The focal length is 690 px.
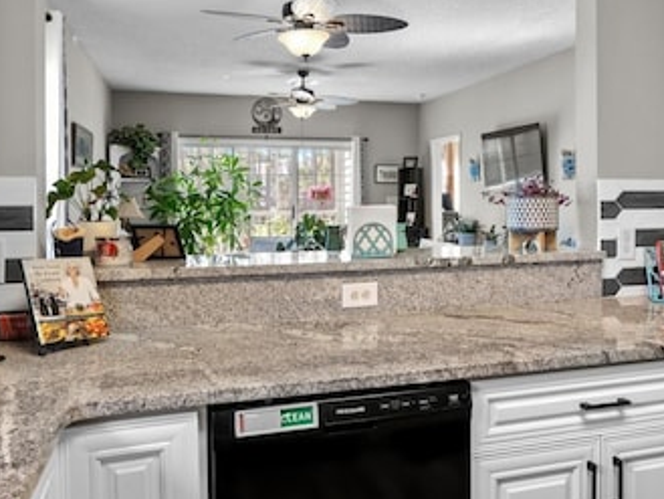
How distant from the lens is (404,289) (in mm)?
2252

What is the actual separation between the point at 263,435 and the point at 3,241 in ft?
3.11

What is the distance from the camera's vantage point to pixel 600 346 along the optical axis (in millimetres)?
1761

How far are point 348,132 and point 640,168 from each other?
6.88 m

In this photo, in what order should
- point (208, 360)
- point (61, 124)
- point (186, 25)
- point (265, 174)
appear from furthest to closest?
1. point (265, 174)
2. point (186, 25)
3. point (61, 124)
4. point (208, 360)

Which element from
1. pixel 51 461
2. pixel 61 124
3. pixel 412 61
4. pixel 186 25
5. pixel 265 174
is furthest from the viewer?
pixel 265 174

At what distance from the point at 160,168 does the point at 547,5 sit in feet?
17.6

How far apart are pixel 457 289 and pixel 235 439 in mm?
1057

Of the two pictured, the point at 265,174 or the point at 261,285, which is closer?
the point at 261,285

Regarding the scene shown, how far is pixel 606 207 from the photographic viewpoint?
2.43 m

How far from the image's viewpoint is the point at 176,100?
28.0 ft

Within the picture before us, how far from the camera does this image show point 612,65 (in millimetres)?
2397

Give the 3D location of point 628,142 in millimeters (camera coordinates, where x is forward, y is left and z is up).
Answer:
(2445, -1078, 389)

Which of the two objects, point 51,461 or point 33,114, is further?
point 33,114

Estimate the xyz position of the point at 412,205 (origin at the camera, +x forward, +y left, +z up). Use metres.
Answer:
(9.36, -1.11, 0.62)

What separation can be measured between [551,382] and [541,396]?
0.04 meters

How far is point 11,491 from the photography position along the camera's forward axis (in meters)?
1.03

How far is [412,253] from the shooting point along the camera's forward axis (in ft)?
8.14

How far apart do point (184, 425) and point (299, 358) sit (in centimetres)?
32

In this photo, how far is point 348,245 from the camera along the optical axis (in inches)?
92.6

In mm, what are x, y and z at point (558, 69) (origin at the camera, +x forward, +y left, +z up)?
(6179, -2089, 1658)

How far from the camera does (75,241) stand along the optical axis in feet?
6.62
